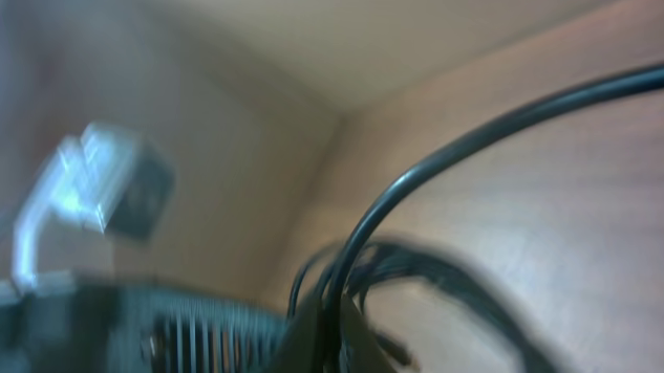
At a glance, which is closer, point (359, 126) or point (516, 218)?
point (516, 218)

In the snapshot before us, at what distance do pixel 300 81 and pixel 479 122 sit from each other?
0.516 meters

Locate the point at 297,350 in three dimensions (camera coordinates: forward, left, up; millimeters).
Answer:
(62, 6, -30)

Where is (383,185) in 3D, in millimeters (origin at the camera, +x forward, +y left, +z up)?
(599, -90, 1)

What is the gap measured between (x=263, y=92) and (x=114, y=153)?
2.456 ft

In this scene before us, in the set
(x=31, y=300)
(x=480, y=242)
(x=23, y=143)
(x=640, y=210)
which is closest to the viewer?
(x=31, y=300)

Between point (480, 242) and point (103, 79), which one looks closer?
point (480, 242)

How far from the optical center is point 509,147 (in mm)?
405

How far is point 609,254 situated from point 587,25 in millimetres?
279

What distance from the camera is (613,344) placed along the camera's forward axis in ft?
0.795

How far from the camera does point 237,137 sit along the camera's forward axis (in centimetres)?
82.4

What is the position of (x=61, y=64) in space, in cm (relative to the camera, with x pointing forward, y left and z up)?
(67.5, 54.6, 24.7)

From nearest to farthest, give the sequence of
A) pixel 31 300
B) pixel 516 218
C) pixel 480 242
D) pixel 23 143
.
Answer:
pixel 31 300 < pixel 516 218 < pixel 480 242 < pixel 23 143

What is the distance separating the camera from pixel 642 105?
0.300 m

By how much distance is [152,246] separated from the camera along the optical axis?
73.8 centimetres

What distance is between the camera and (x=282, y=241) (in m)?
0.871

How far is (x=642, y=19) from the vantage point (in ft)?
1.110

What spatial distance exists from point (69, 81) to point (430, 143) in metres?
0.719

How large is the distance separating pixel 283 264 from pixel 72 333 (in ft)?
2.315

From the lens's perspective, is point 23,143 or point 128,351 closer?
point 128,351

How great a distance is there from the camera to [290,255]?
799mm

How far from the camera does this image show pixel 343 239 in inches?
24.82

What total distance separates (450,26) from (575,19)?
0.159 m
